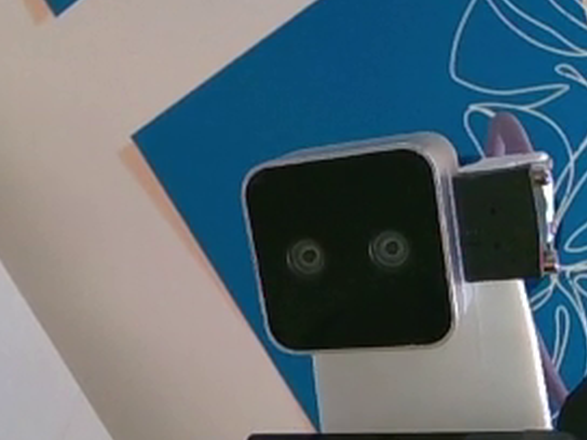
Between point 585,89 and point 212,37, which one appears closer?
point 585,89

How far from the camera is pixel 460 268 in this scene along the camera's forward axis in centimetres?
17.5

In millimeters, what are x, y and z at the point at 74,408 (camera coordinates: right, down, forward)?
(-162, 140, 612)

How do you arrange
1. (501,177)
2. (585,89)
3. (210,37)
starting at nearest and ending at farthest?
(501,177)
(585,89)
(210,37)

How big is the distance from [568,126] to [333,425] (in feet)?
1.543

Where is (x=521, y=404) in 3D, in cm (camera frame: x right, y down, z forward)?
(4.8, 3.9, 17.9)

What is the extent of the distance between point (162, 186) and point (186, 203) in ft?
0.077

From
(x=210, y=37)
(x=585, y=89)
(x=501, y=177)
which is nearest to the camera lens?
(x=501, y=177)

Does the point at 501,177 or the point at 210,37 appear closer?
the point at 501,177

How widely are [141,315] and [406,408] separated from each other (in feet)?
1.701

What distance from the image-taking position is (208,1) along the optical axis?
65.6 centimetres

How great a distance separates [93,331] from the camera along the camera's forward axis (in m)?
0.687

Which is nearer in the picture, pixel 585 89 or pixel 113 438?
pixel 585 89

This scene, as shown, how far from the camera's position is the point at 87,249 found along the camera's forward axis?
685mm

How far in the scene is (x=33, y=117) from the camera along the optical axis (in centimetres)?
68.9

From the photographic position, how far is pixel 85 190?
2.241 feet

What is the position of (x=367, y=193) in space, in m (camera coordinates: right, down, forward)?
(0.015, -0.005, 0.174)

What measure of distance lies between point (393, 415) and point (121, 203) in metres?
0.522

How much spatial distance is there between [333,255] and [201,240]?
49.4cm

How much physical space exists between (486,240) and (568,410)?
97 mm

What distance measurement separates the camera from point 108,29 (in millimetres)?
673

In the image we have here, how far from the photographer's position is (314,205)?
0.584 feet

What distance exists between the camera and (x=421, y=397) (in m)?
0.182
